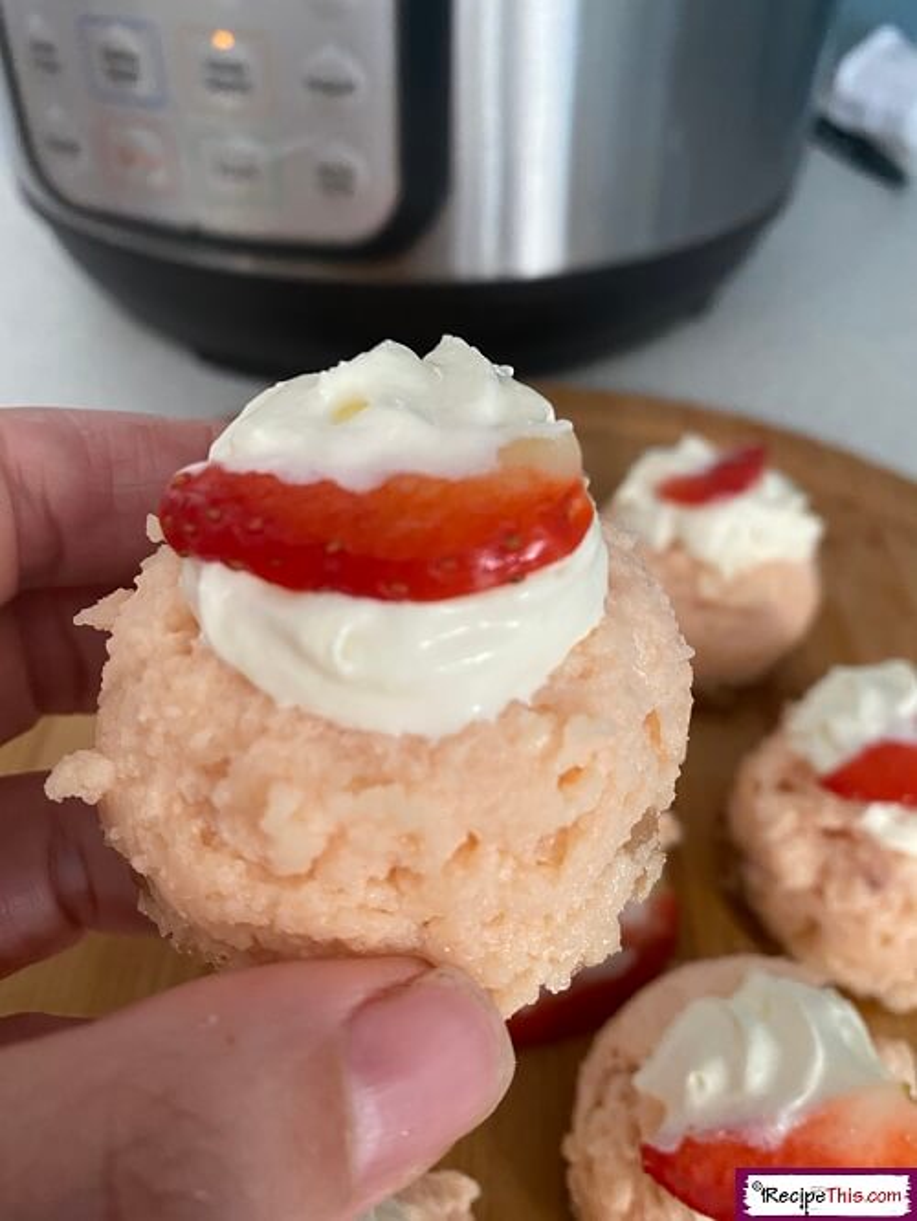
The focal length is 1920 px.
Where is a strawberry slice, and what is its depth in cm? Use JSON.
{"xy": [380, 528], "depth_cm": 13.7}
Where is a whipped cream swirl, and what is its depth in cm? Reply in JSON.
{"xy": [395, 635], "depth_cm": 13.7}
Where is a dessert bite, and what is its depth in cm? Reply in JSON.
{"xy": [389, 686], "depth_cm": 13.8}
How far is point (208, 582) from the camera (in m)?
0.143
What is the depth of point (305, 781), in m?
0.136
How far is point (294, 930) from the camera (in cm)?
14.2
